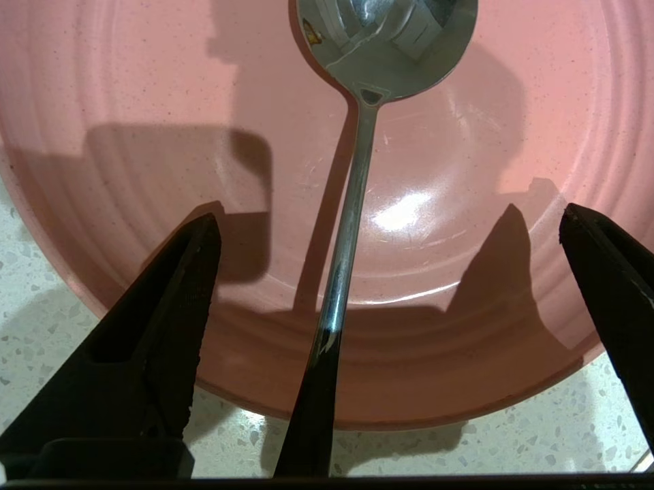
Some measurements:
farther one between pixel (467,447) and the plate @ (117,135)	pixel (467,447)
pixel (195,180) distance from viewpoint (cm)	13
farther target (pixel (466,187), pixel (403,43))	pixel (466,187)
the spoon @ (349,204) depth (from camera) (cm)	12
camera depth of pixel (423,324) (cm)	13
